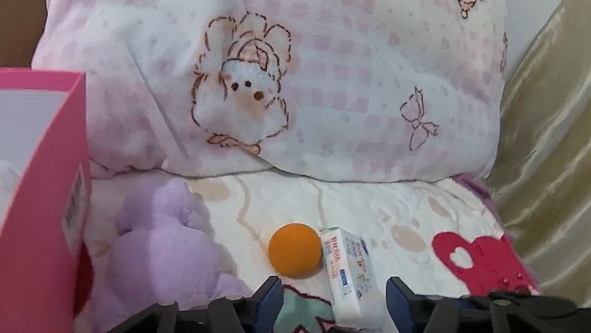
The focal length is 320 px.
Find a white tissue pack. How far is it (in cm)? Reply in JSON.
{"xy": [347, 278], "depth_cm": 21.9}
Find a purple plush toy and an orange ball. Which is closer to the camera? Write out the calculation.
Purple plush toy: at (161, 257), depth ≈ 15.9 cm
Orange ball: at (295, 254), depth ≈ 22.1 cm
Compare the depths: 15.9 < 22.1
Closer: purple plush toy
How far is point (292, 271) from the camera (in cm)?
22.6
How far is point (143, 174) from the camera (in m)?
0.228
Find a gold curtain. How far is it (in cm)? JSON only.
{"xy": [578, 140], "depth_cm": 57.8}
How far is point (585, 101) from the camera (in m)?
0.540
